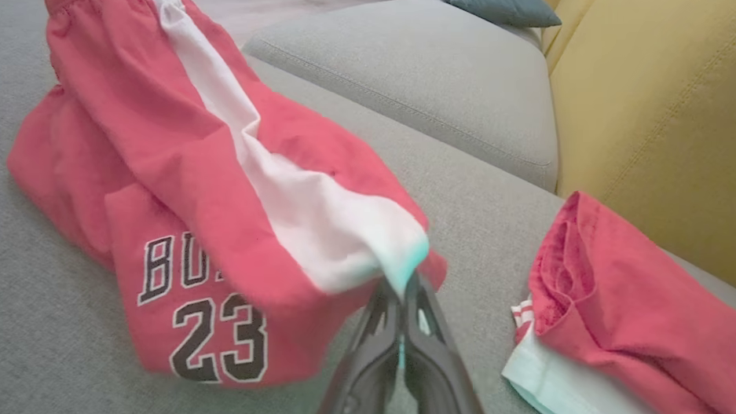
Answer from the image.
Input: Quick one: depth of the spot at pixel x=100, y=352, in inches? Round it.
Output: 6 inches
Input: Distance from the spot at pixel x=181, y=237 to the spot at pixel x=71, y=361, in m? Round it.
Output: 0.07 meters
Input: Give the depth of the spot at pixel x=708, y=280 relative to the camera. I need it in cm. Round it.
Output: 39 centimeters
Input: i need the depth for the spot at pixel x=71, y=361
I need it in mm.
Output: 149 millimeters
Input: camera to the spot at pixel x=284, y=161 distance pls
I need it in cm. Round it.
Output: 16 centimeters
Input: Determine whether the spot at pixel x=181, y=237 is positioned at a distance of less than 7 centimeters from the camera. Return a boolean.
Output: false
